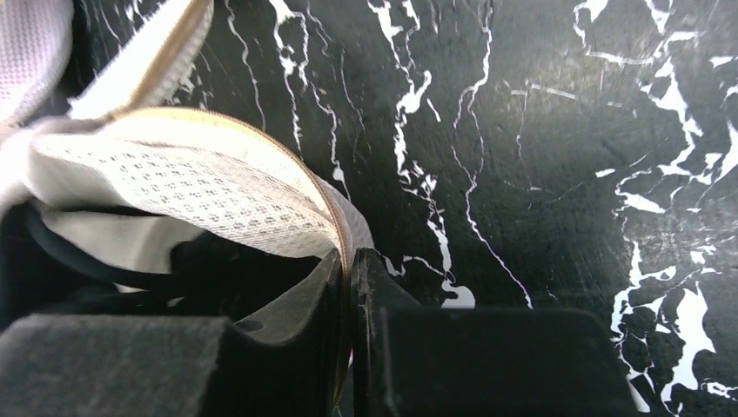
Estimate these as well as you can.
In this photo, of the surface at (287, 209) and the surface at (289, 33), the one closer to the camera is the surface at (287, 209).
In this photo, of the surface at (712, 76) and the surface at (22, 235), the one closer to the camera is the surface at (712, 76).
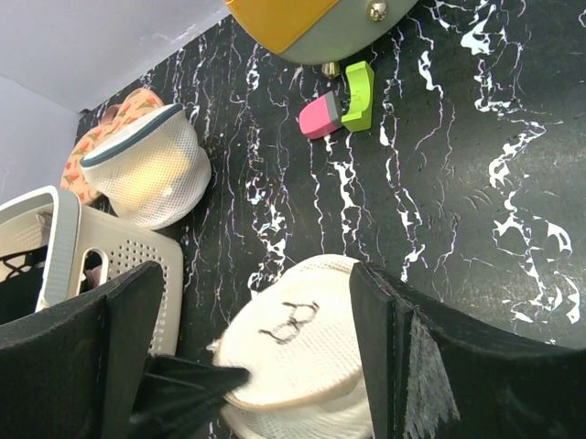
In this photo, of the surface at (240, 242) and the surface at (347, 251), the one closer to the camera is the surface at (347, 251).
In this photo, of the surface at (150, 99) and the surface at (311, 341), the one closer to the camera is the surface at (311, 341).
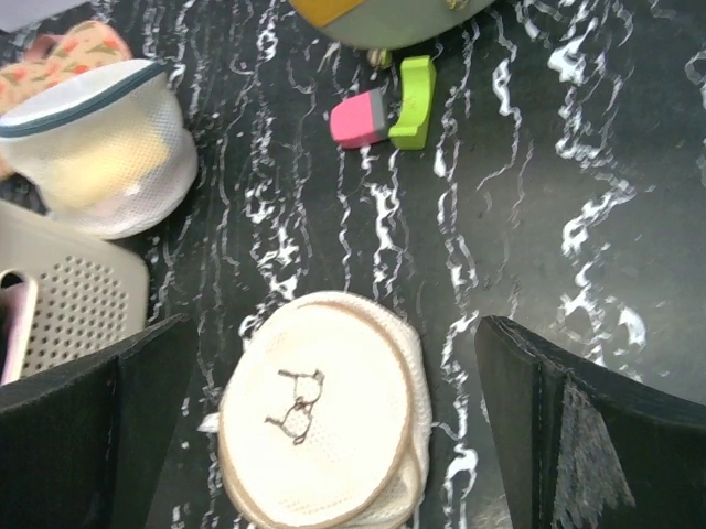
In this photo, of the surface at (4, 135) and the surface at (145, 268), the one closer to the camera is the surface at (4, 135).
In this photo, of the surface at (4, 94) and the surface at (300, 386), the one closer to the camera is the surface at (300, 386).
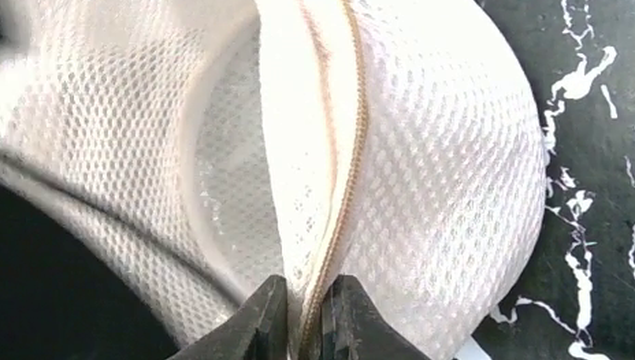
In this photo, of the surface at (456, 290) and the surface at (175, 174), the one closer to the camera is the surface at (456, 290).
